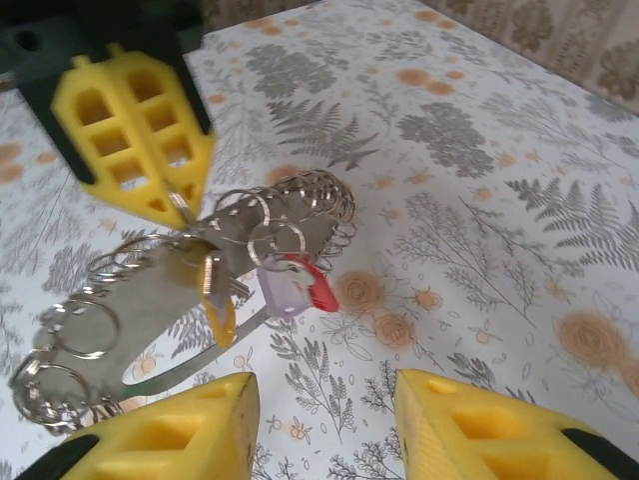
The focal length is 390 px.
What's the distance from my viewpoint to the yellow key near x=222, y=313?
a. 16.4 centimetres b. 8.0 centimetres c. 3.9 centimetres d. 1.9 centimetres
a

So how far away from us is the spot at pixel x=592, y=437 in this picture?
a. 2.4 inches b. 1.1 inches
a

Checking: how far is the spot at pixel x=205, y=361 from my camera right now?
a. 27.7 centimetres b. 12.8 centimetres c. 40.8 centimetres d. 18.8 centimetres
a

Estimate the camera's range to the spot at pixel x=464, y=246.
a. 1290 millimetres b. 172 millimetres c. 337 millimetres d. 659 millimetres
c

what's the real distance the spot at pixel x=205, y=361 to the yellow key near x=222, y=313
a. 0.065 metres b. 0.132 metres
b

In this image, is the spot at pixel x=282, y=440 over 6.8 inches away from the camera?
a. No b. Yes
b

